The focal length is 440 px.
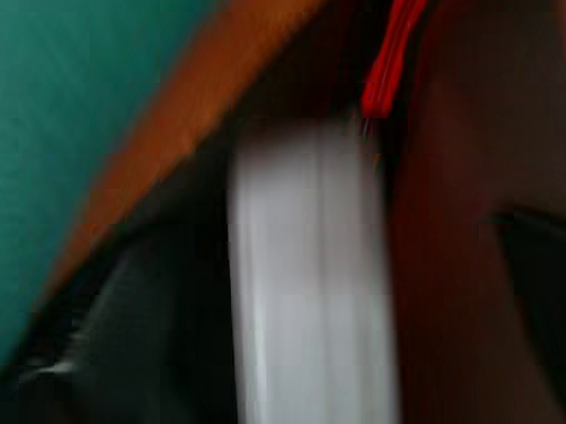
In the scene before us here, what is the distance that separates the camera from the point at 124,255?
71 millimetres

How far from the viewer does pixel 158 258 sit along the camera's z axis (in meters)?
0.079

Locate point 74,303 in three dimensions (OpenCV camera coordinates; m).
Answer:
(-0.030, 0.013, 0.065)

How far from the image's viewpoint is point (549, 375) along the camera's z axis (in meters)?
0.077

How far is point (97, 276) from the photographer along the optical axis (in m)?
0.067

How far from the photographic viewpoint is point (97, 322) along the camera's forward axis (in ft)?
0.209

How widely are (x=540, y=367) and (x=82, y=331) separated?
8.0 cm

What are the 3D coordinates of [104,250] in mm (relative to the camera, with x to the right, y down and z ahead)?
(-27, 6, 68)

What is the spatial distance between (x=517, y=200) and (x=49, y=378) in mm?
88

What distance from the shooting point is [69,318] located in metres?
0.063

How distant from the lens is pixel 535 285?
0.082 meters

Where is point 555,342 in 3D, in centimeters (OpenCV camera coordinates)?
(4.9, 2.4, 7.6)

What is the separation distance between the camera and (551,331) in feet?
0.254

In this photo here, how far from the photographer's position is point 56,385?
0.188 feet
